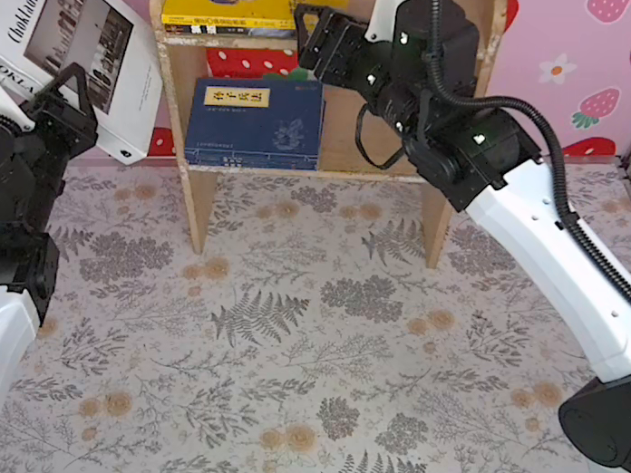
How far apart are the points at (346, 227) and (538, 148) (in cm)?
60.5
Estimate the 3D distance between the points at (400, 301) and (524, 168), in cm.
53.2
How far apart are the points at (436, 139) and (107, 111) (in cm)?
38.1
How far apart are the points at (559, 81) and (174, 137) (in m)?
0.689
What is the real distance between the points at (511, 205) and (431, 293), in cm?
54.5
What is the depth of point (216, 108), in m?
0.944
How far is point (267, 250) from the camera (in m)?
1.115
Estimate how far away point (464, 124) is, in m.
0.563
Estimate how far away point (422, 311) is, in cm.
104.0
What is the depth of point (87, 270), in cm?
109.1
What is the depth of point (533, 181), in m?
0.546
